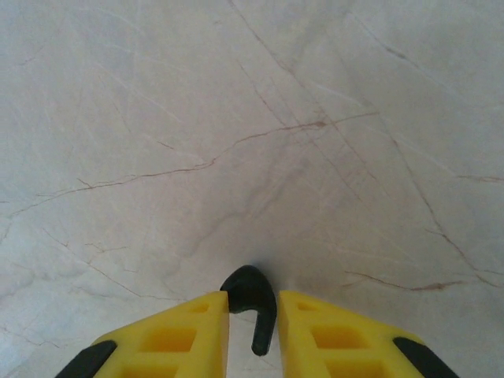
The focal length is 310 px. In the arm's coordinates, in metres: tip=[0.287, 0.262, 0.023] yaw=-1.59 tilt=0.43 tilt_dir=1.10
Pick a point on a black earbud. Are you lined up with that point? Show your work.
Black earbud: pixel (250, 286)
Going straight down, the gripper lands at: (259, 296)
Error right in the picture ≈ -0.004 m
Error up in the picture ≈ 0.003 m
Picture right, in the arm's axes = (cos(yaw), sin(yaw)) = (cos(-1.59), sin(-1.59)) = (-0.019, -1.000)
Picture up, in the arm's axes = (-sin(yaw), cos(yaw)) = (1.000, -0.019)
Move = error right * picture right + error up * picture up = -0.004 * (-0.019, -1.000) + 0.003 * (1.000, -0.019) = (0.003, 0.004) m
New position = tip + move = (0.287, 0.262) + (0.003, 0.004) = (0.290, 0.266) m
Length of the move = sqrt(0.003^2 + 0.004^2) = 0.005 m
Lined up (within 0.02 m)? 0.005 < 0.02, so yes
